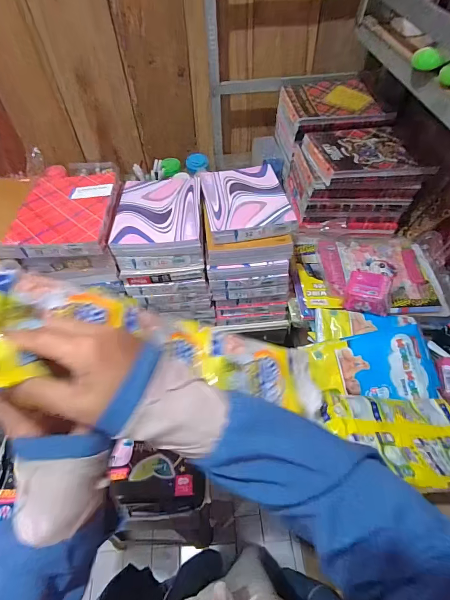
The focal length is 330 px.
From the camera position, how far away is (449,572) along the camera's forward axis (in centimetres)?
21.2

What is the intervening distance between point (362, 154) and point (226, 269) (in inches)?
16.67

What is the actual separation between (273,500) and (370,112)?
35.10 inches

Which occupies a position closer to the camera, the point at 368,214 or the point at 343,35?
the point at 368,214

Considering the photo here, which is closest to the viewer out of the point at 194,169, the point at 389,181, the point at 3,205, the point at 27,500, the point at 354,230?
the point at 27,500

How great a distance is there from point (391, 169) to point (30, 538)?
815 millimetres

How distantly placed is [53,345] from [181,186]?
529 mm

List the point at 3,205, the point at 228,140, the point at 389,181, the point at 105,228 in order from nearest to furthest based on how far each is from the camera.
the point at 105,228
the point at 3,205
the point at 389,181
the point at 228,140

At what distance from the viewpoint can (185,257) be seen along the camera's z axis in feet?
1.99

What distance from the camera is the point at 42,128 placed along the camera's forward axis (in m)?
1.01

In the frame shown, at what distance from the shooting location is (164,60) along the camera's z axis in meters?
0.91

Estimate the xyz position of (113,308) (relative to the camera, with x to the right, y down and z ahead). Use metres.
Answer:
(-0.114, 0.008, 0.335)

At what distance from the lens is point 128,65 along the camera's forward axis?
35.80 inches

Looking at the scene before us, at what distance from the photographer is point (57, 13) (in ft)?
2.66

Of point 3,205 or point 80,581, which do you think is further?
point 3,205

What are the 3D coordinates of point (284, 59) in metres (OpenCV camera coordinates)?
(0.169, -0.684, 0.927)

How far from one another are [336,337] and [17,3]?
1.09 meters

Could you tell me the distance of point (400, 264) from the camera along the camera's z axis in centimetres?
75.5

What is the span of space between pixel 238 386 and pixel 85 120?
3.319 ft

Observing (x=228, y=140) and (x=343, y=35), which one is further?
(x=228, y=140)

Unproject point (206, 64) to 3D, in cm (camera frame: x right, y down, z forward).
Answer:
(-5.3, -66.1, 91.4)

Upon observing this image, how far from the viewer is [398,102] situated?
0.86 m

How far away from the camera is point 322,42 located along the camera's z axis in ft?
2.93
